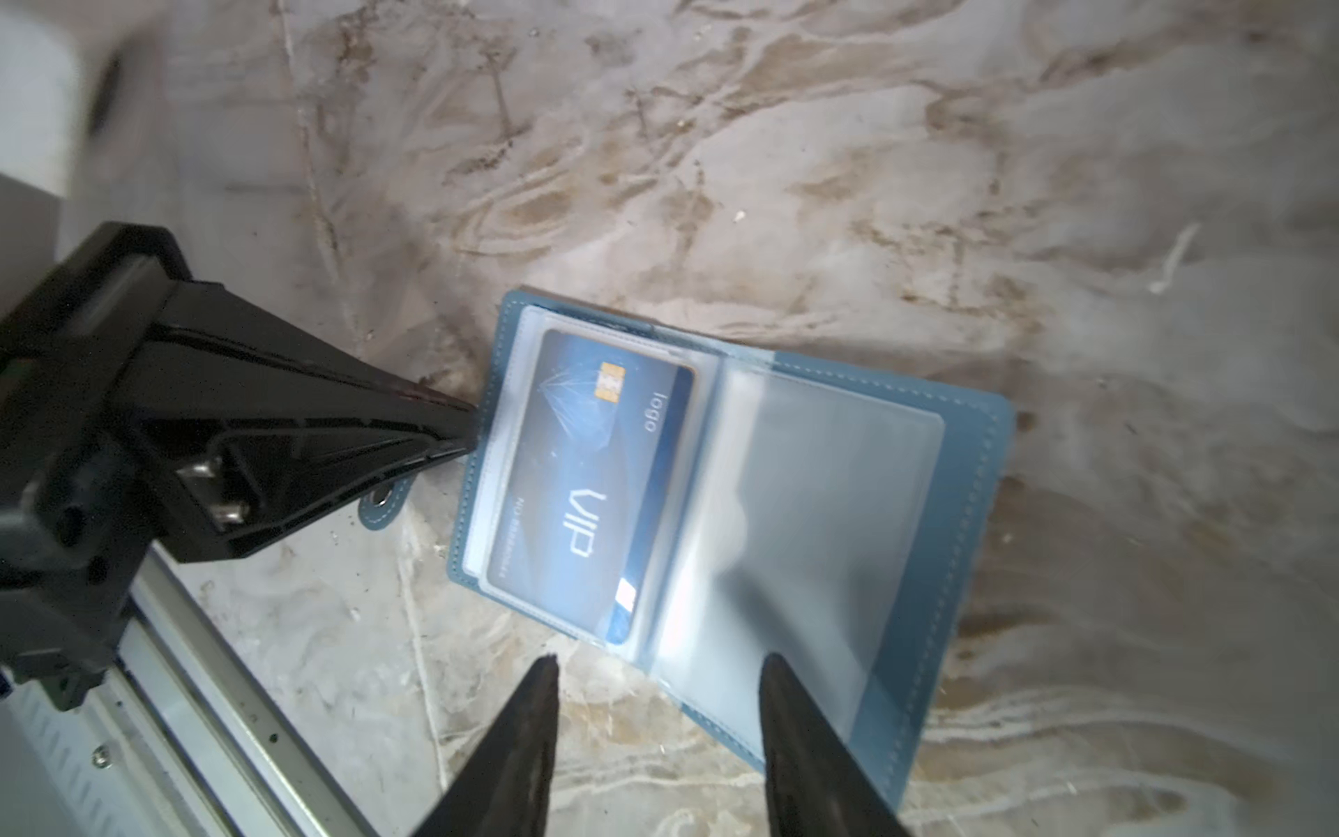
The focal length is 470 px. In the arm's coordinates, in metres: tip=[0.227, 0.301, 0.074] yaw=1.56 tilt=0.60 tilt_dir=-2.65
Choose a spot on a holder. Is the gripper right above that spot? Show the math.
Holder: pixel (967, 471)
Where the gripper would land: (710, 609)
Gap right in the picture ≈ 0.064 m
Gap up in the picture ≈ 0.041 m
Picture right, in the arm's axes = (cos(yaw), sin(yaw)) = (cos(1.56), sin(1.56)) = (0.011, 1.000)
Picture up, in the arm's axes = (-sin(yaw), cos(yaw)) = (-1.000, 0.011)
Move = gap right · picture right + gap up · picture up = 0.064 · (0.011, 1.000) + 0.041 · (-1.000, 0.011) = (-0.040, 0.064) m
New position = tip + move = (0.227, 0.301) + (-0.040, 0.064) = (0.187, 0.365) m
Length of the move = √((-0.040)² + 0.064²) = 0.075 m
Lined up (within 0.02 m)? 0.075 ≥ 0.02, so no
